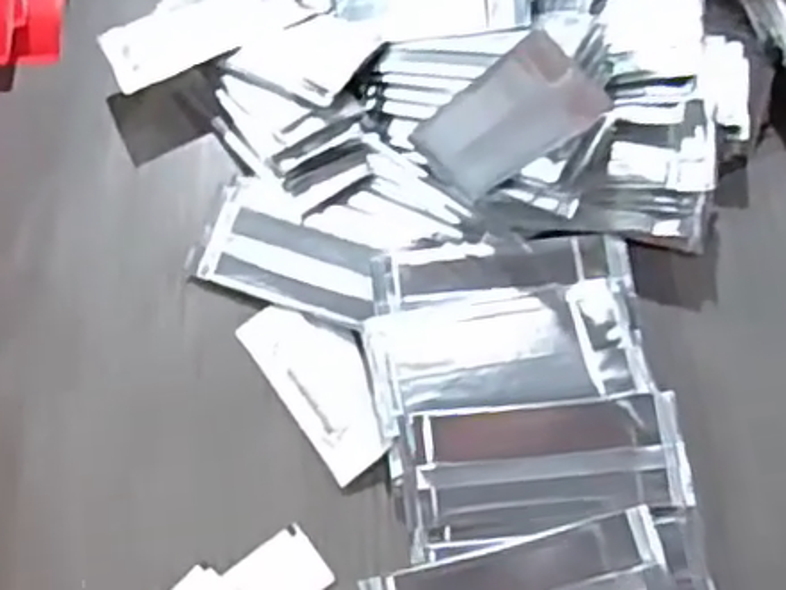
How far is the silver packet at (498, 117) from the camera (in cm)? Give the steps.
Opposite edges: (440, 184), (579, 65)
Actual size ≈ 8.6 cm
Apparent size = sqrt((579 - 440)^2 + (184 - 65)^2) = 183 px
Focal length ≈ 1000 px
Depth = focal length * actual size / apparent size = 1000 * 8.6 / 183 = 47.0 cm
